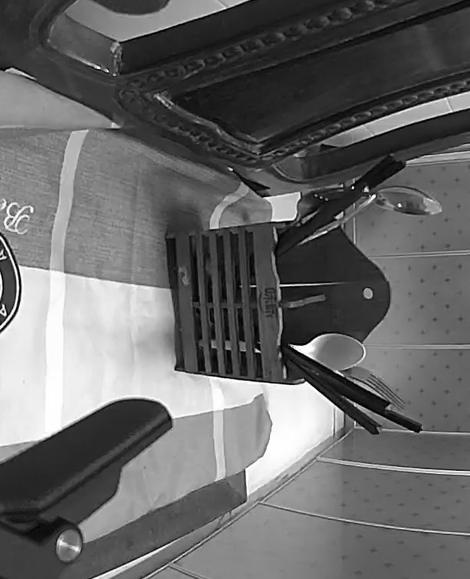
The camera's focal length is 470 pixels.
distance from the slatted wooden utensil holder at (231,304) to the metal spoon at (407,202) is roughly 184 millimetres
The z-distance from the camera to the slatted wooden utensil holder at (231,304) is 428 millimetres.
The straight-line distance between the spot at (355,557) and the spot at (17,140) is 1081 millimetres.
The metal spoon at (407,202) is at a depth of 399 millimetres.
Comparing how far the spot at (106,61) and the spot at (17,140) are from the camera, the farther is the spot at (17,140).
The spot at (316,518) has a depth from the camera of 1196 millimetres.
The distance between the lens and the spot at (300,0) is 230 millimetres.
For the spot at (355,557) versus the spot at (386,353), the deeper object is the spot at (386,353).
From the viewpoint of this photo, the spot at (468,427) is 1696 millimetres away.
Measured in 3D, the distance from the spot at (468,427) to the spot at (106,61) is 1896 millimetres.
